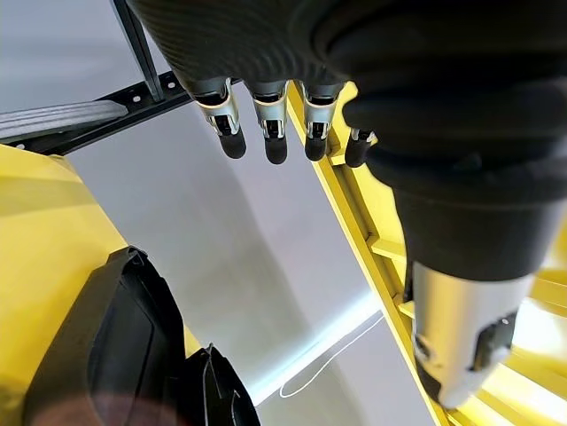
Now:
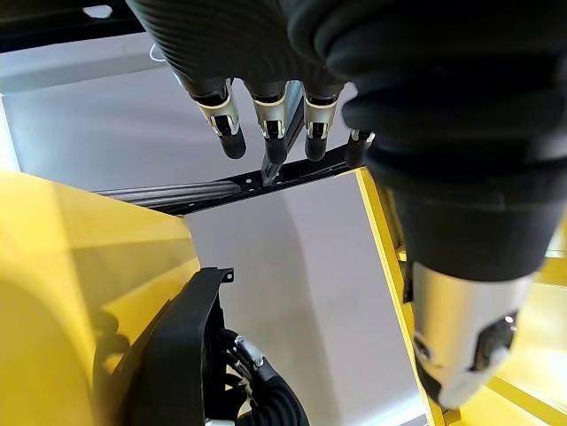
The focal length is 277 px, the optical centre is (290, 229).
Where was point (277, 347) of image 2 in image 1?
[236, 285]
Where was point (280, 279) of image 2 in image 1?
[223, 218]
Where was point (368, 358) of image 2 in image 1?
[326, 274]
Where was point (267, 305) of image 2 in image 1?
[216, 248]
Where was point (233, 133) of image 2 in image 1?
on the gripper
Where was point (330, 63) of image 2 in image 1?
on the gripper
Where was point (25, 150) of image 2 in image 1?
out of view
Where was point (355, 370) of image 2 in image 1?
[316, 287]
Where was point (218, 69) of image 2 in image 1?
on the gripper
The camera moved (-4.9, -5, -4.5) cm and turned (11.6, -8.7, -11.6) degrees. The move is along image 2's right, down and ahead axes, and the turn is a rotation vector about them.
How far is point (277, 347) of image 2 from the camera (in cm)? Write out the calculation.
Same point in image 1: (236, 285)
Lens distortion: small
With the camera's turn undone = (236, 285) rotated by (-11.6, 8.7, 11.6) degrees = (260, 336)
Parallax in x = 260 − 277 = -17 px
Pixels from centre = 260 − 290 = -30 px
Depth = (focal length × move right − pixels from centre × move ahead) / parallax = (277 × (-4.9) − (-30) × (-4.5)) / (-17) = (-1357.3 − 135) / (-17) = -1492.3 / (-17) = 87.8 cm
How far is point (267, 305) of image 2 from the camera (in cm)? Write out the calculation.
Same point in image 1: (216, 248)
Lens distortion: small
With the camera's turn undone = (216, 248) rotated by (-11.6, 8.7, 11.6) degrees = (250, 293)
Parallax in x = 250 − 267 = -17 px
Pixels from centre = 250 − 290 = -40 px
Depth = (focal length × move right − pixels from centre × move ahead) / parallax = (277 × (-4.9) − (-40) × (-4.5)) / (-17) = (-1357.3 − 180) / (-17) = -1537.3 / (-17) = 90.4 cm
